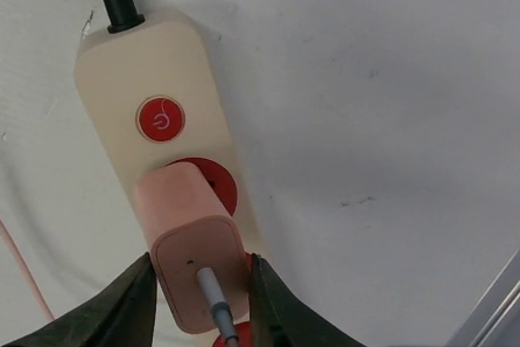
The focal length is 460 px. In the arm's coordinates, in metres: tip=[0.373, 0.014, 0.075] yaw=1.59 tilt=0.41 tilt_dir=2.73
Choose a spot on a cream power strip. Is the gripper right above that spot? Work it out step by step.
Cream power strip: at (145, 77)
Going straight down, the gripper lands at: (201, 265)
Gap right in the picture ≈ -0.013 m
Gap up in the picture ≈ 0.052 m
Picture right, in the arm's axes = (cos(yaw), sin(yaw)) = (cos(1.59), sin(1.59)) = (-0.019, 1.000)
Picture up, in the arm's axes = (-sin(yaw), cos(yaw)) = (-1.000, -0.019)
Move = gap right · picture right + gap up · picture up = -0.013 · (-0.019, 1.000) + 0.052 · (-1.000, -0.019) = (-0.052, -0.014) m
Goal = tip + move = (0.373, 0.014) + (-0.052, -0.014) = (0.321, 0.000) m
Distance to move = √((-0.052)² + (-0.014)²) = 0.054 m
Lined up (within 0.02 m)? 0.054 ≥ 0.02, so no
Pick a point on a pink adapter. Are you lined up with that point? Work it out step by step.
Pink adapter: at (191, 235)
Going straight down, the gripper lands at: (201, 265)
Gap right in the picture ≈ -0.004 m
Gap up in the picture ≈ 0.016 m
Picture right, in the arm's axes = (cos(yaw), sin(yaw)) = (cos(1.59), sin(1.59)) = (-0.019, 1.000)
Picture up, in the arm's axes = (-sin(yaw), cos(yaw)) = (-1.000, -0.019)
Move = gap right · picture right + gap up · picture up = -0.004 · (-0.019, 1.000) + 0.016 · (-1.000, -0.019) = (-0.016, -0.004) m
Goal = tip + move = (0.373, 0.014) + (-0.016, -0.004) = (0.357, 0.010) m
Distance to move = √((-0.016)² + (-0.004)²) = 0.016 m
Lined up (within 0.02 m)? 0.016 < 0.02, so yes
